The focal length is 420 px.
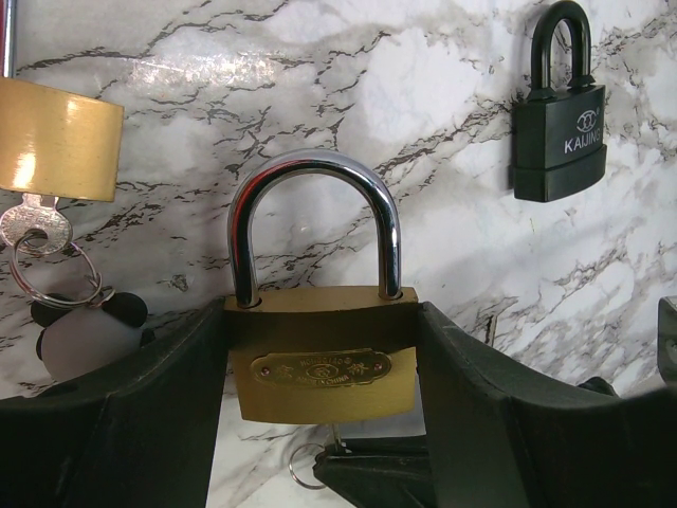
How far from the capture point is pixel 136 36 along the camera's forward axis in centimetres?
11.4

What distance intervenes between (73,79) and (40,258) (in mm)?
50

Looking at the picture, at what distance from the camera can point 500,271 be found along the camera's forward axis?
0.245 metres

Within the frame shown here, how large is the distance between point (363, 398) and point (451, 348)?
0.214ft

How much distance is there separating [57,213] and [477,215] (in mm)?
183

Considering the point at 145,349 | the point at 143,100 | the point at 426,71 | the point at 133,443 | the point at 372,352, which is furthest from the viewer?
the point at 426,71

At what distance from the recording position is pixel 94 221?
0.122 m

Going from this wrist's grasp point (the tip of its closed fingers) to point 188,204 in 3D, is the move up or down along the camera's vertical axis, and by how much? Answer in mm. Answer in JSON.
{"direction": "up", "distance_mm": 36}

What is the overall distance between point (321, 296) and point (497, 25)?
148mm

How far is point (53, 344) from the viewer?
0.110 meters

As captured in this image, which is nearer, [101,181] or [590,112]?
[101,181]

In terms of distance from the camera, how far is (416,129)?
178 millimetres

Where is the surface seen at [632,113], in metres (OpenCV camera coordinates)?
(0.194, -0.097, 0.274)

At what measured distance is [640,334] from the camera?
0.415 m

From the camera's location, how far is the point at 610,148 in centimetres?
27.3

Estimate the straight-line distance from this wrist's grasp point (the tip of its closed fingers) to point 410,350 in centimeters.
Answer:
3.5

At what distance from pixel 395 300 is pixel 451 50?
112 millimetres

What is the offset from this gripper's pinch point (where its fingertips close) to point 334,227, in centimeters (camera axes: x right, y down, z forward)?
(0.4, -3.2, 2.1)

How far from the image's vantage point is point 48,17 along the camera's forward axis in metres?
0.103

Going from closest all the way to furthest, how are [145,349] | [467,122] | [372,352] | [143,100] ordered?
[145,349] → [143,100] → [372,352] → [467,122]

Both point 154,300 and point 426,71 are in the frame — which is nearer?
point 154,300

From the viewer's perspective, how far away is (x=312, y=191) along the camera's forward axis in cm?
15.9

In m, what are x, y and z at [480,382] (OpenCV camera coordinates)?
(0.026, 0.023, 0.078)

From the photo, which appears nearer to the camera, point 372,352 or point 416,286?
point 372,352

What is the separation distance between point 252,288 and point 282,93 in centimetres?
6.7

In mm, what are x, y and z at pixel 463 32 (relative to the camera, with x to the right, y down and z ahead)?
(52, -97, 176)

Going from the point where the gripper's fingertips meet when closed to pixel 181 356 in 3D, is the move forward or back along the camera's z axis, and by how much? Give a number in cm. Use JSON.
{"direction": "back", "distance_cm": 5.3}
